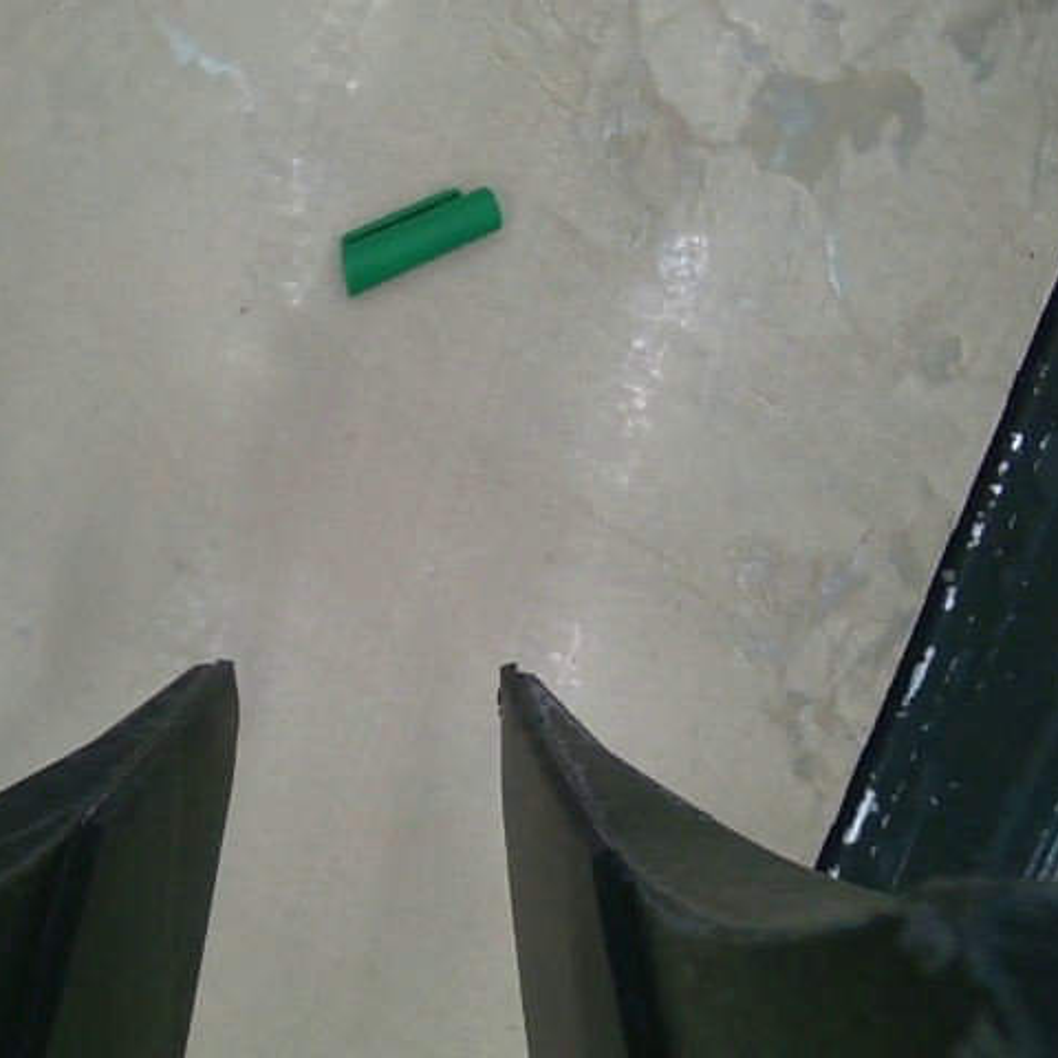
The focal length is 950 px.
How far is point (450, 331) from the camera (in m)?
0.243
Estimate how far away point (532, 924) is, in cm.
10.9
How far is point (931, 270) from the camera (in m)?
0.251
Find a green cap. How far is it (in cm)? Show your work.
Position in the image: (455, 219)
Edges: (342, 268), (494, 198)
Apparent span = sqrt((494 - 342)**2 + (268 - 198)**2) = 167 px
Physical span ~ 4.1 cm
Distance = focal length * physical span / apparent span = 950 * 4.1 / 167 = 23.3 cm
